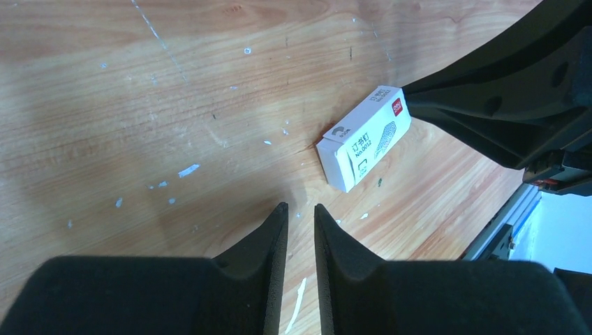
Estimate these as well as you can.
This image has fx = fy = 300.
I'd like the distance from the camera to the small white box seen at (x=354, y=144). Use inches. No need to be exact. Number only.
6
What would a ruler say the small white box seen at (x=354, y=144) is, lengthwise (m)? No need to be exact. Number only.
0.06
